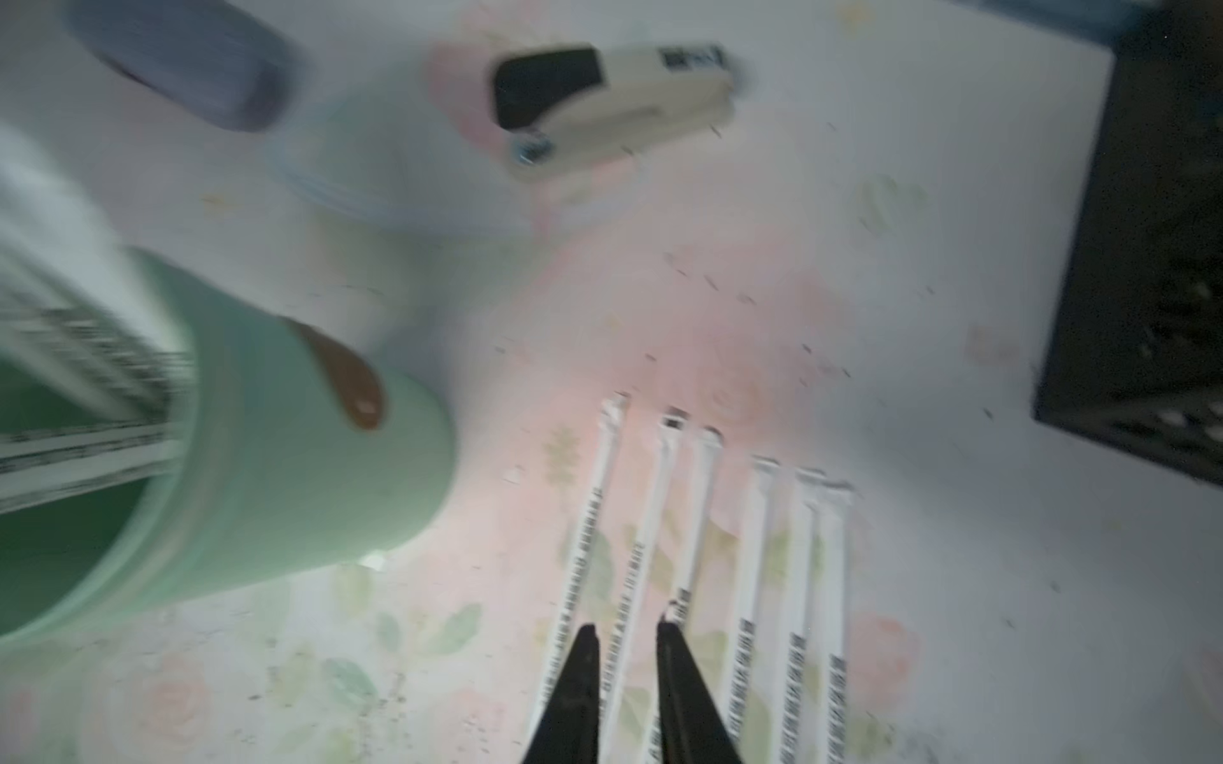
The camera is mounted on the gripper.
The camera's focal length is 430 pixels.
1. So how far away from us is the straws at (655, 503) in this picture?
24.9 centimeters.
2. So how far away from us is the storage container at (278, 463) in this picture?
13.9 centimeters.
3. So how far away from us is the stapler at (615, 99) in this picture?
26.1 centimeters.
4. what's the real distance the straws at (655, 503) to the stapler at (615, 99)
22.8 centimeters.
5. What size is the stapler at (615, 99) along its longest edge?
15.1 centimeters.
